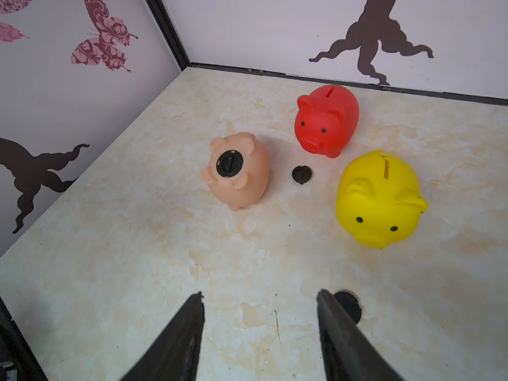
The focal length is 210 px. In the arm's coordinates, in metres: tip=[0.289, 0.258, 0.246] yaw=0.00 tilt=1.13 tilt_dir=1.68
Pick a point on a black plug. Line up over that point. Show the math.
Black plug: at (229, 163)
Going straight down, the gripper lands at: (301, 339)
Gap right in the picture ≈ -0.079 m
Gap up in the picture ≈ 0.206 m
Picture right, in the arm's axes = (cos(yaw), sin(yaw)) = (cos(0.00), sin(0.00)) = (1.000, 0.000)
Picture up, in the arm's axes = (-sin(yaw), cos(yaw)) = (0.000, 1.000)
Move = gap right * picture right + gap up * picture up = -0.079 * (1.000, 0.000) + 0.206 * (0.000, 1.000) = (-0.079, 0.206) m
Target = tip + move = (0.289, 0.258) + (-0.079, 0.206) = (0.210, 0.464) m
Length of the move = sqrt((-0.079)^2 + 0.206^2) = 0.221 m
Lined up before moving (within 0.02 m)? 0.221 >= 0.02, so no
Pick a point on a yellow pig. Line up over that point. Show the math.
Yellow pig: at (379, 201)
Going straight down, the gripper lands at: (301, 339)
Gap right in the picture ≈ 0.109 m
Gap up in the picture ≈ 0.116 m
Picture right, in the arm's axes = (cos(yaw), sin(yaw)) = (cos(0.00), sin(0.00)) = (1.000, 0.000)
Picture up, in the arm's axes = (-sin(yaw), cos(yaw)) = (0.000, 1.000)
Move = gap right * picture right + gap up * picture up = 0.109 * (1.000, 0.000) + 0.116 * (0.000, 1.000) = (0.109, 0.116) m
Target = tip + move = (0.289, 0.258) + (0.109, 0.116) = (0.398, 0.374) m
Length of the move = sqrt(0.109^2 + 0.116^2) = 0.159 m
Lined up before moving (within 0.02 m)? 0.159 >= 0.02, so no
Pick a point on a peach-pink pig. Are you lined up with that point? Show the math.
Peach-pink pig: at (242, 185)
Going straight down, the gripper lands at: (301, 339)
Gap right in the picture ≈ -0.057 m
Gap up in the picture ≈ 0.166 m
Picture right, in the arm's axes = (cos(yaw), sin(yaw)) = (cos(0.00), sin(0.00)) = (1.000, 0.000)
Picture up, in the arm's axes = (-sin(yaw), cos(yaw)) = (0.000, 1.000)
Move = gap right * picture right + gap up * picture up = -0.057 * (1.000, 0.000) + 0.166 * (0.000, 1.000) = (-0.057, 0.166) m
Target = tip + move = (0.289, 0.258) + (-0.057, 0.166) = (0.232, 0.424) m
Length of the move = sqrt((-0.057)^2 + 0.166^2) = 0.176 m
Lined up (within 0.02 m)? 0.176 >= 0.02, so no
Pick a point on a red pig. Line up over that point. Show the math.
Red pig: at (327, 122)
Going straight down, the gripper lands at: (301, 339)
Gap right in the picture ≈ 0.077 m
Gap up in the picture ≈ 0.258 m
Picture right, in the arm's axes = (cos(yaw), sin(yaw)) = (cos(0.00), sin(0.00)) = (1.000, 0.000)
Picture up, in the arm's axes = (-sin(yaw), cos(yaw)) = (0.000, 1.000)
Move = gap right * picture right + gap up * picture up = 0.077 * (1.000, 0.000) + 0.258 * (0.000, 1.000) = (0.077, 0.258) m
Target = tip + move = (0.289, 0.258) + (0.077, 0.258) = (0.366, 0.516) m
Length of the move = sqrt(0.077^2 + 0.258^2) = 0.269 m
Lined up before moving (within 0.02 m)? 0.269 >= 0.02, so no
